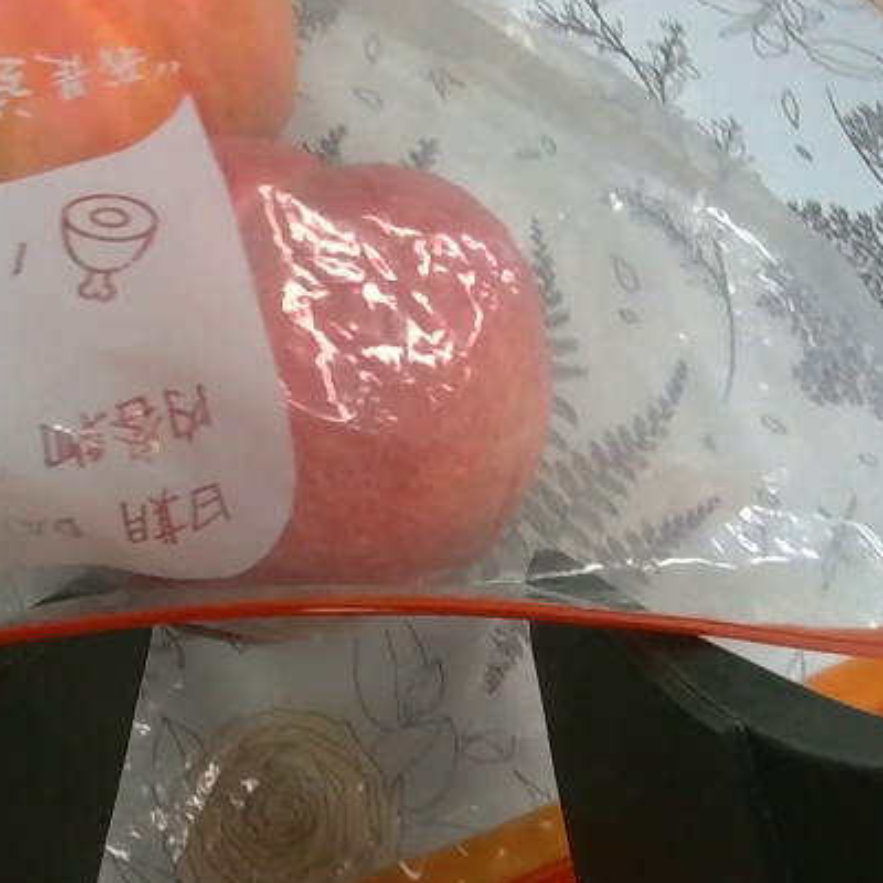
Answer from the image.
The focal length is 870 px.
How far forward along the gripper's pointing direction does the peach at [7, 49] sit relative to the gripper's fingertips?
1.3 in

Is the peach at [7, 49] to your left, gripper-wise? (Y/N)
Y

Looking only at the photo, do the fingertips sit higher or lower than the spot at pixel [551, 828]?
higher

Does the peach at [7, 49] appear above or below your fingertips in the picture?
above

